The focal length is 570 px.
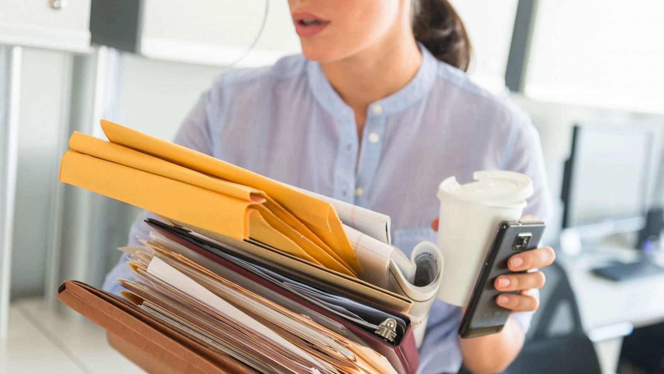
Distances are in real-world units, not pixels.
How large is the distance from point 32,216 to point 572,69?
1.65m

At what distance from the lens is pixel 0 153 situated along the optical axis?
93 centimetres

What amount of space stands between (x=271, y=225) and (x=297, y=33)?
433mm

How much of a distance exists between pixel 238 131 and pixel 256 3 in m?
0.31

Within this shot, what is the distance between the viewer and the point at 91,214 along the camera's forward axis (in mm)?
1136

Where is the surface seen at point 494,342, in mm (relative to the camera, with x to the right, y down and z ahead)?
(255, 243, 896)

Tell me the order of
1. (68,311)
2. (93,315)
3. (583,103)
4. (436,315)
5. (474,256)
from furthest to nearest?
(583,103) > (68,311) > (436,315) > (474,256) > (93,315)

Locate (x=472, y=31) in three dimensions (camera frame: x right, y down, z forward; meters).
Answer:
(0.41, -0.45, 1.67)

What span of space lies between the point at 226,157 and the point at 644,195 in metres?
2.10

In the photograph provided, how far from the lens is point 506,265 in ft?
1.97

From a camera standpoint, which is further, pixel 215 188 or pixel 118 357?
pixel 118 357

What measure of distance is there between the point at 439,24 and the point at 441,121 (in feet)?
0.74

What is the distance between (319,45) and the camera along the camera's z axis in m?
0.77

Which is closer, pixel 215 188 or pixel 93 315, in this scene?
pixel 215 188

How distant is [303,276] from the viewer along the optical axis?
447 mm

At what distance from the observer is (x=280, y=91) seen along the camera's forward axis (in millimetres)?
1077

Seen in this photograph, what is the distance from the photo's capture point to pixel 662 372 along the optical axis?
222 centimetres

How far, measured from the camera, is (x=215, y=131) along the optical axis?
103 centimetres

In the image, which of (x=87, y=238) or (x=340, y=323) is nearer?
(x=340, y=323)

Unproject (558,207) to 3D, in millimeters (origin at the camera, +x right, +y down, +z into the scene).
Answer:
(986, 89, 2494)

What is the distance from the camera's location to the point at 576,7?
1.85m

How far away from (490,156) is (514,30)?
1026mm

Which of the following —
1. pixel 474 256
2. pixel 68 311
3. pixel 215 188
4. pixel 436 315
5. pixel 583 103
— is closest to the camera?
pixel 215 188
